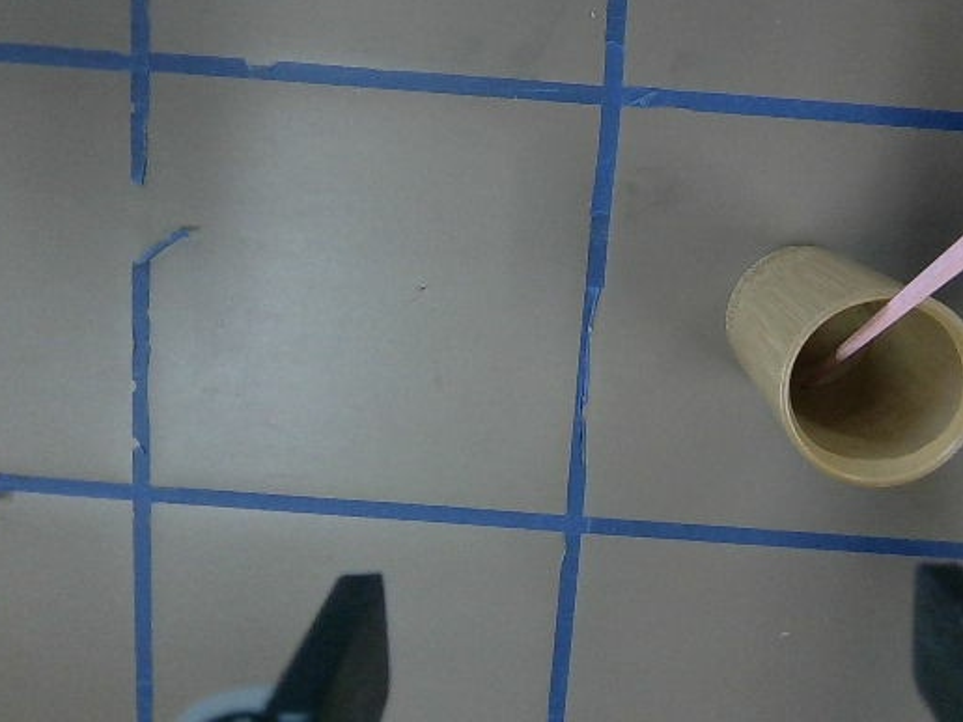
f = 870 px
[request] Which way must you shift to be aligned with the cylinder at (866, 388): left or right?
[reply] right
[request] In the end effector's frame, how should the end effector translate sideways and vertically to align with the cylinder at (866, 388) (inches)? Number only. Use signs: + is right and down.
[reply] (5.2, 1.2)
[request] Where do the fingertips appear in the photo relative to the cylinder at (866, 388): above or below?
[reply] below
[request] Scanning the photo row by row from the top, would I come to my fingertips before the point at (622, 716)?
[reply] yes
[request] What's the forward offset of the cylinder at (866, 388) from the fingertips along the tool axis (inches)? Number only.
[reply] 10.8
